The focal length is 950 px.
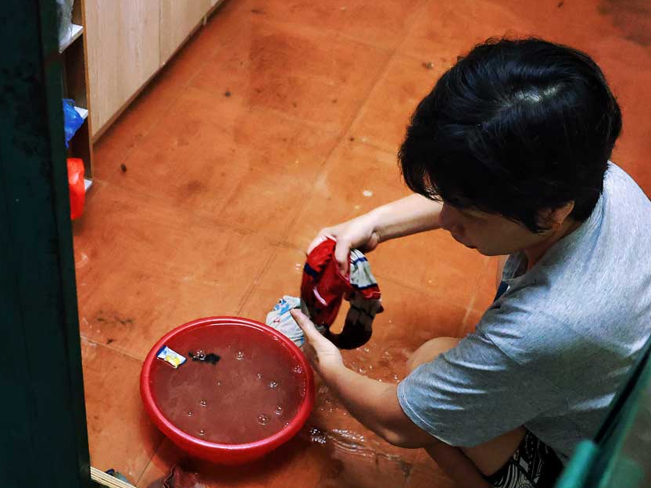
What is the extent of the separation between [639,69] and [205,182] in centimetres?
171

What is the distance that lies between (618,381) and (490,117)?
1.70ft

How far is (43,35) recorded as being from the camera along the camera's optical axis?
37.2 inches

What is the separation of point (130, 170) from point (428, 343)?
118cm

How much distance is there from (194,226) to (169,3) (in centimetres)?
74

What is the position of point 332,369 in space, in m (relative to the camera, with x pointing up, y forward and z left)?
(-0.27, 1.99, -0.01)

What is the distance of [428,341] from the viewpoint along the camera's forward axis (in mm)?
2291

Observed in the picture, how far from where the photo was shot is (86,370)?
2.34 metres

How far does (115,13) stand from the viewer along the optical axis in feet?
8.67

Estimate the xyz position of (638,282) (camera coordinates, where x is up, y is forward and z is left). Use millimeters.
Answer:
(-66, 1627, -516)

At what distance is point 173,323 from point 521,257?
3.27 feet

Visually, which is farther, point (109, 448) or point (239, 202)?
point (239, 202)

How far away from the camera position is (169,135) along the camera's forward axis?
3.04 metres

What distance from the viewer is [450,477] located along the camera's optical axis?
6.78 feet

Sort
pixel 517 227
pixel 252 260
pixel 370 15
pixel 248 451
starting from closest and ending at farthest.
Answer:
pixel 517 227
pixel 248 451
pixel 252 260
pixel 370 15

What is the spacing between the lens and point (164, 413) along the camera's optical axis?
2.21 metres

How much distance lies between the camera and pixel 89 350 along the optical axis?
7.87 feet

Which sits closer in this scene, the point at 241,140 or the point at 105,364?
the point at 105,364

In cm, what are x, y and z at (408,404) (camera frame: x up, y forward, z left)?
(-30, 176, -15)

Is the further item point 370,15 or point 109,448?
point 370,15

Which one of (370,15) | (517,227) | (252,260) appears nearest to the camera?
(517,227)

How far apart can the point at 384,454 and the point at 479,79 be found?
110 cm

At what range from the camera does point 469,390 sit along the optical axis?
168cm
